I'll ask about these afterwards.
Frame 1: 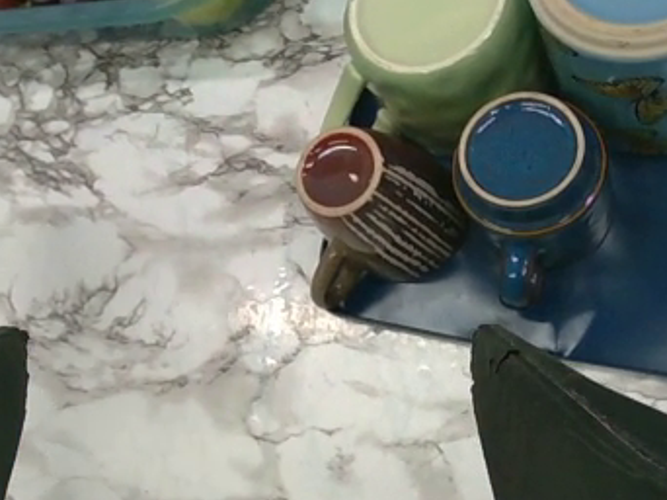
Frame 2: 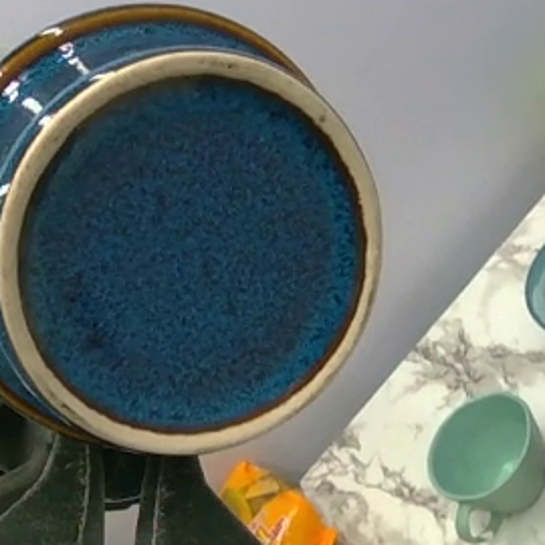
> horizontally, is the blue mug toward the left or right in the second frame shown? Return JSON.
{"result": "left"}
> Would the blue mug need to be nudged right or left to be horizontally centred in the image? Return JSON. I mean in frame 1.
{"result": "left"}
